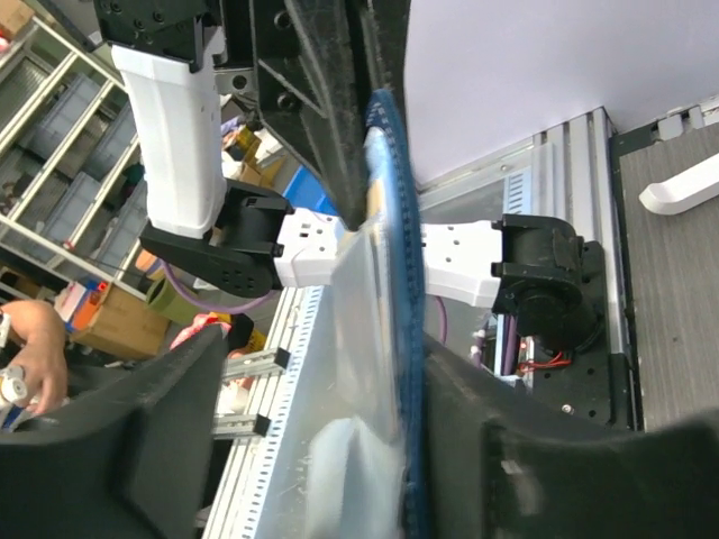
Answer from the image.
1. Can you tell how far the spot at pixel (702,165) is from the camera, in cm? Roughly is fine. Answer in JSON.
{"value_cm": 48}
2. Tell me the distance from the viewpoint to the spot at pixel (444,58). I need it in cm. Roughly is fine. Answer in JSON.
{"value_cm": 62}
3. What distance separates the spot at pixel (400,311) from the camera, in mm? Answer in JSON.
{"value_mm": 118}
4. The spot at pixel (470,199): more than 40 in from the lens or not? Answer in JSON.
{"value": false}
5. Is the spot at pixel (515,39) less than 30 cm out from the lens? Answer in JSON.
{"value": false}
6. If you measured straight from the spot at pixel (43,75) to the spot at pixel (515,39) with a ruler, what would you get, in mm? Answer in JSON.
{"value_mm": 4010}
